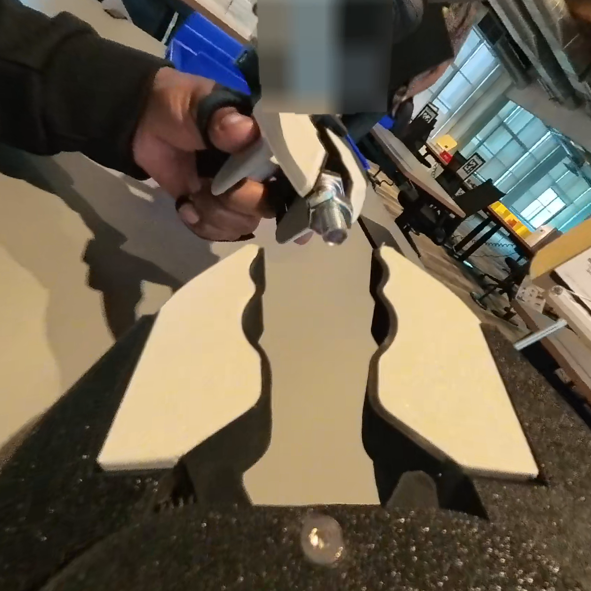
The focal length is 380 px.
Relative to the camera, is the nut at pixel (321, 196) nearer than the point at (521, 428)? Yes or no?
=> No.
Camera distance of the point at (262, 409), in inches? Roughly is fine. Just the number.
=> 3
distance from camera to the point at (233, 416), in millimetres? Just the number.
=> 70
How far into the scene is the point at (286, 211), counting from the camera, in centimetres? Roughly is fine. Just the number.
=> 23
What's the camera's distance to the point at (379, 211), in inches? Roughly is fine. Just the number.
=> 33
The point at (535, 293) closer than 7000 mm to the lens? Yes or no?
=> Yes.
